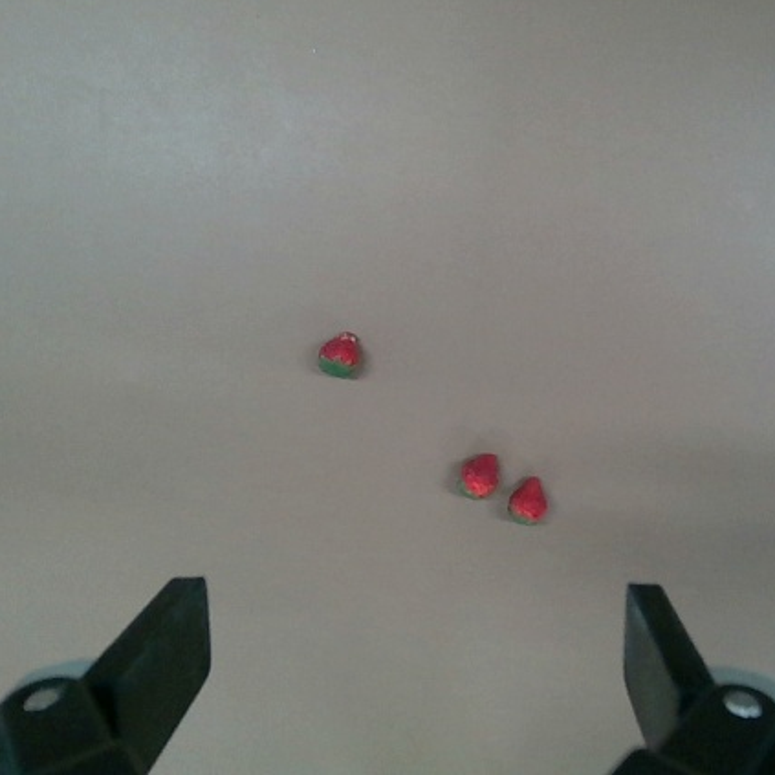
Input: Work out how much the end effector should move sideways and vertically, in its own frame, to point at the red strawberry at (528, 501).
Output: Right: 0.063 m, then down: 0.125 m.
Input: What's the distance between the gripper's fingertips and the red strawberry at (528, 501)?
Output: 0.438 m.
